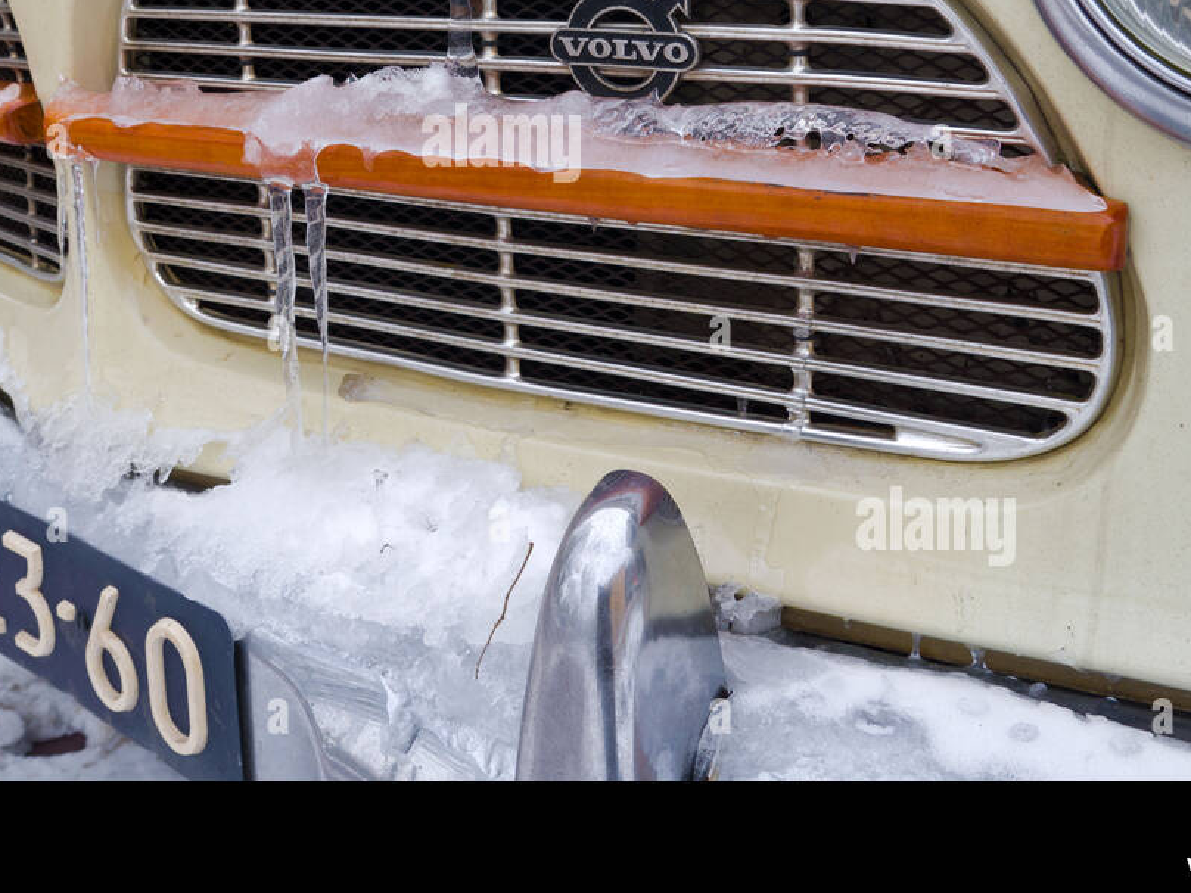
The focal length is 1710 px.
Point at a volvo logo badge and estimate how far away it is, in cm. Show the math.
Pixel: (628, 41)
Opposite edges: (556, 56), (680, 28)
Size in the image = √((680 - 556)² + (56 - 28)²) = 127 px
True size ≈ 6.5 cm
Distance = focal length × true size / size in the image = 1710 × 6.5 / 127 = 87.5 cm
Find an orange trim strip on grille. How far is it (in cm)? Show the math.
Pixel: (662, 195)
Opposite edges: (49, 118), (1122, 240)
Size in the image = √((1122 - 49)² + (240 - 118)²) = 1080 px
True size ≈ 51.4 cm
Distance = focal length × true size / size in the image = 1710 × 51.4 / 1080 = 81.4 cm
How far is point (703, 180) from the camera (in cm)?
82.0
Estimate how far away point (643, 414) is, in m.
0.92
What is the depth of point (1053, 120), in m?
0.78
